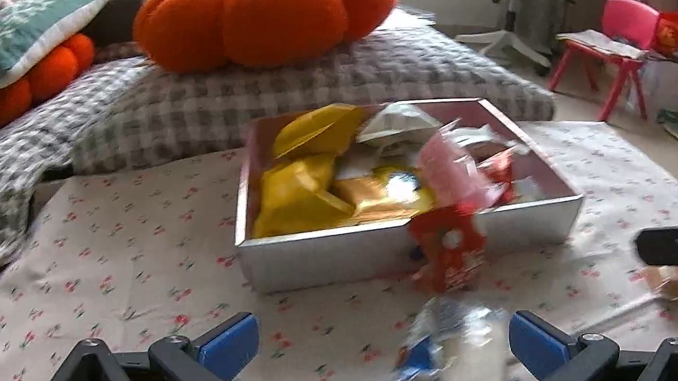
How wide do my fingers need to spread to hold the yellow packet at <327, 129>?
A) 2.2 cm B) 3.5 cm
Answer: B
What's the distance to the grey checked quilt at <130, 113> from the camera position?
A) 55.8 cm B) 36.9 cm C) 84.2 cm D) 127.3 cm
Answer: B
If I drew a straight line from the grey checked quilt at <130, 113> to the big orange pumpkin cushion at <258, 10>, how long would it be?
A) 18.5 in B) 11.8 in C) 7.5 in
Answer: C
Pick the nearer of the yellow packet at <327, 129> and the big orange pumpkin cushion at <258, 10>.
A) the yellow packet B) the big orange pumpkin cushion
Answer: A
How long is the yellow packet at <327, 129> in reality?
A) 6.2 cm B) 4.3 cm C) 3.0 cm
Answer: A
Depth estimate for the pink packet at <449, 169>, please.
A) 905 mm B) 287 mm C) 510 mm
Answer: B
